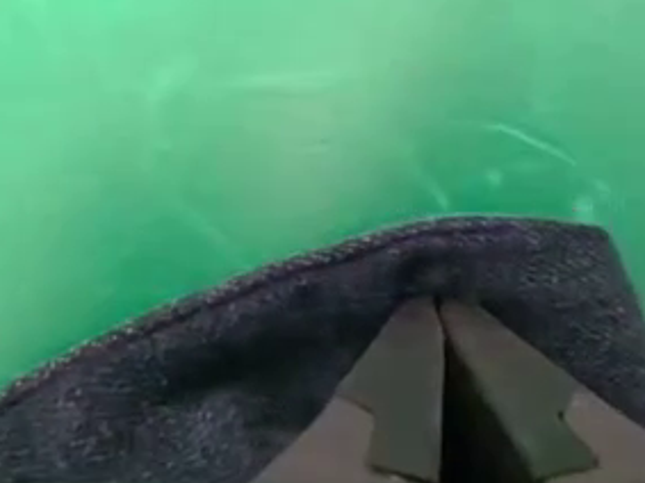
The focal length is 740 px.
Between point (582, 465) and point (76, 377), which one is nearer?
point (582, 465)

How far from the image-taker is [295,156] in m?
0.10

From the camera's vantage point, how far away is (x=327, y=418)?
0.228 ft

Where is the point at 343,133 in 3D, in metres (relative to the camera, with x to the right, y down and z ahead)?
(0.003, -0.014, 0.097)

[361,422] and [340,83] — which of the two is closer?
[361,422]

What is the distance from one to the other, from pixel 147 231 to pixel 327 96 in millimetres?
29

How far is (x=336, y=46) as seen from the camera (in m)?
0.10

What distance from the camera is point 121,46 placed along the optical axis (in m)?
0.09

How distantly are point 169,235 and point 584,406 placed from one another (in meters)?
0.05

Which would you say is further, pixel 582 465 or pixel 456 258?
pixel 456 258

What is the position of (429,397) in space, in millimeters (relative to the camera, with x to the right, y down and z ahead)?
(11, 15, 73)

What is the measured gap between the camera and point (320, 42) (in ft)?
0.32

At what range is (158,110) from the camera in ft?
0.30

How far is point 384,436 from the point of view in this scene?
6.6 centimetres

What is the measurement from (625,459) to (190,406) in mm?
57

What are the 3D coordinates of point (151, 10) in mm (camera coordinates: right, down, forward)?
(-21, -29, 92)

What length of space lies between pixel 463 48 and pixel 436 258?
0.03m

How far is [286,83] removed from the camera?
9.5cm

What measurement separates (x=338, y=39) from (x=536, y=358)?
0.05 meters

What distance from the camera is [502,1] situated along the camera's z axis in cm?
10.1

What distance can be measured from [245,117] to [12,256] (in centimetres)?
3.3
